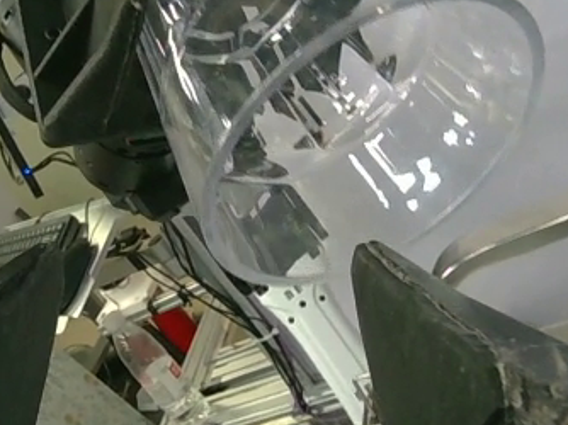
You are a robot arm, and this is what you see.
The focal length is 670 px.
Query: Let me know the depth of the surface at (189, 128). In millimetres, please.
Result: ~141 millimetres
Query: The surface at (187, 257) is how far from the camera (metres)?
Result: ~0.883 metres
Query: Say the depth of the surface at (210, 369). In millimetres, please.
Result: ~1188 millimetres
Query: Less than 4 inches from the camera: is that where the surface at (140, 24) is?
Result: No
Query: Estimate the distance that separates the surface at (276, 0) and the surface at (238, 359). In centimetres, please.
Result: ~107.7 centimetres
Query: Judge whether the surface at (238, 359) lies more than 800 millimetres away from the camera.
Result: Yes
